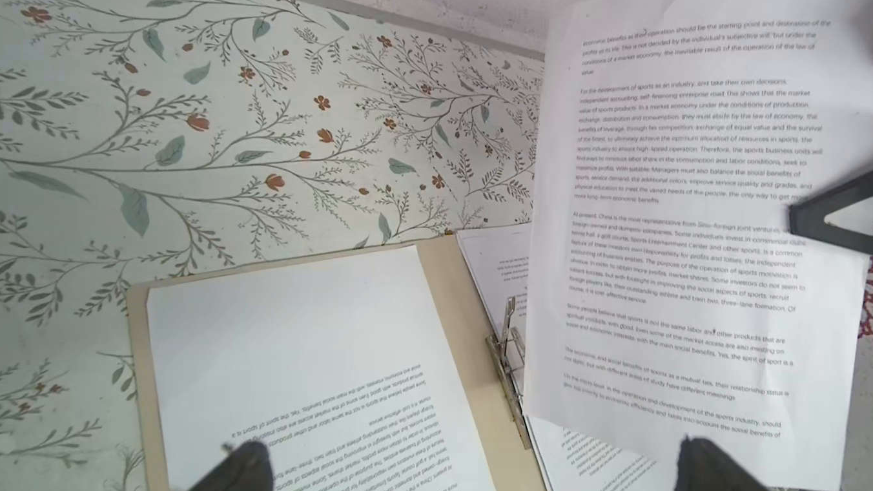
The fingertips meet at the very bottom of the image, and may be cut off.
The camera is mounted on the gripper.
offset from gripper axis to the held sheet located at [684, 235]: 5.2 inches right, 1.8 inches down.
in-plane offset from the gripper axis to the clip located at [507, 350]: 1.0 inches right, 8.4 inches down.
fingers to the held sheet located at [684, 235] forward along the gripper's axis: 7.0 inches.
